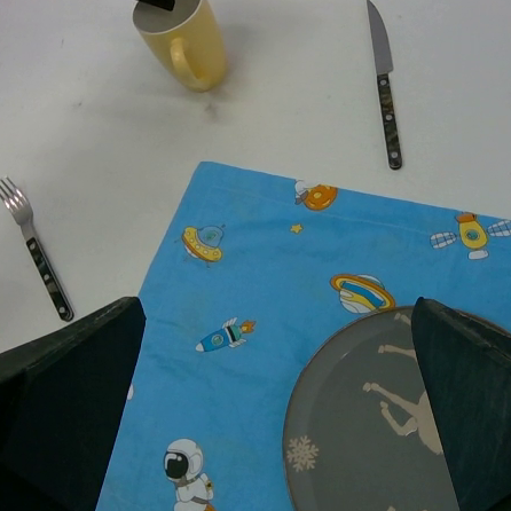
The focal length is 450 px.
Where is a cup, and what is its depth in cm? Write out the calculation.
Pixel: (182, 37)
Endpoints: (156, 57), (214, 18)
Size in the image = sqrt((214 - 156)^2 + (57 - 18)^2) = 70 px
Physical size ≈ 7.3 cm
Distance from the camera = focal length * physical size / size in the image = 450 * 7.3 / 70 = 46.9 cm
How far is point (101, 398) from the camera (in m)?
0.115
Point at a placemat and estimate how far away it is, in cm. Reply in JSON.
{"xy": [269, 261], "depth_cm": 43.1}
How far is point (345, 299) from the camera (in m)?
0.398
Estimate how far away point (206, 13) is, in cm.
46.6
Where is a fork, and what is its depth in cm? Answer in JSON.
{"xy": [17, 203], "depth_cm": 54.5}
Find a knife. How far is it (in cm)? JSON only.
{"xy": [382, 46], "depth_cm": 49.8}
